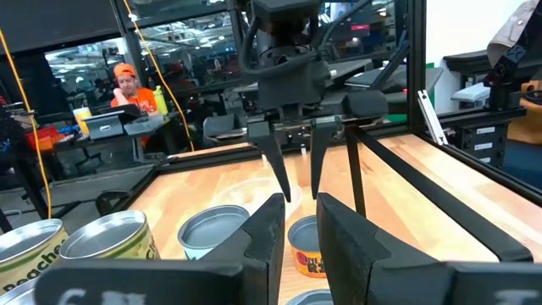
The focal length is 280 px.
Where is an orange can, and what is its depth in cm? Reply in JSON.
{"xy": [303, 229], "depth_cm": 30.4}
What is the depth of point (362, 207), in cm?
31.7
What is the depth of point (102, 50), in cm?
327.6
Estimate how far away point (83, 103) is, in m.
3.40
